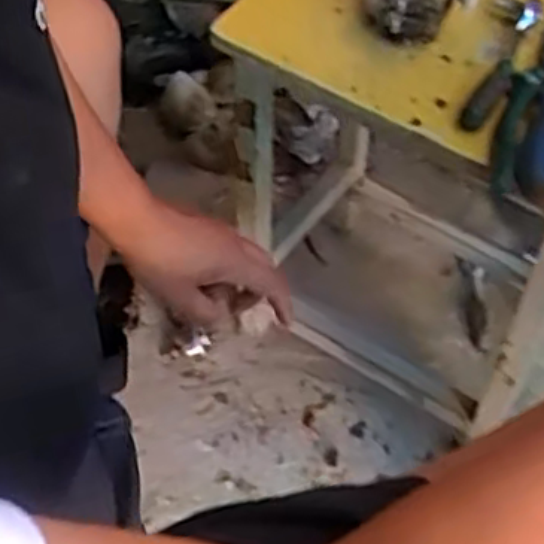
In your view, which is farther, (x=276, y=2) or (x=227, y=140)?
(x=227, y=140)

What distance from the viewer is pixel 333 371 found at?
1018mm

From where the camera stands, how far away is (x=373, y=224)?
1.181m

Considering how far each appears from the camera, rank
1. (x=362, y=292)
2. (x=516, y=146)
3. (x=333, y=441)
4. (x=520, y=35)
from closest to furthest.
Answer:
(x=516, y=146), (x=520, y=35), (x=333, y=441), (x=362, y=292)

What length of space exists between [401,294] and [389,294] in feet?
0.048

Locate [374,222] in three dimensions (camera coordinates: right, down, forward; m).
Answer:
(0.132, -0.063, 1.181)

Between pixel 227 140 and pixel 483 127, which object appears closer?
pixel 483 127

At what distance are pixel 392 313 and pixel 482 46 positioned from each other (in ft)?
1.515

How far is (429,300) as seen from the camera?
110.7 centimetres

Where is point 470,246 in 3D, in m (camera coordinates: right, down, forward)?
(0.220, -0.028, 1.013)

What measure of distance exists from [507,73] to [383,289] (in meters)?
0.490

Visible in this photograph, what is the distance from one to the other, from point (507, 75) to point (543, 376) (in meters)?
0.405

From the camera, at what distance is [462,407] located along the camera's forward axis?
891 mm

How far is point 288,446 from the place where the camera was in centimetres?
97.0

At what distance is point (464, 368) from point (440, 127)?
0.451 metres

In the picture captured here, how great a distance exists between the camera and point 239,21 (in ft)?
2.352

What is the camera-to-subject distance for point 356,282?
1142 mm

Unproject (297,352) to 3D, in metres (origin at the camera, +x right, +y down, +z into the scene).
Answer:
(0.029, 0.090, 1.038)

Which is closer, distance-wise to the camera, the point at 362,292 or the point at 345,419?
the point at 345,419

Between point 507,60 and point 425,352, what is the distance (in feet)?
1.502

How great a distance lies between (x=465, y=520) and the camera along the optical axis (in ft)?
0.974

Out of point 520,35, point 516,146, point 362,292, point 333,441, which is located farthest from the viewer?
point 362,292

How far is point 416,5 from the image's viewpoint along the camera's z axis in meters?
0.651
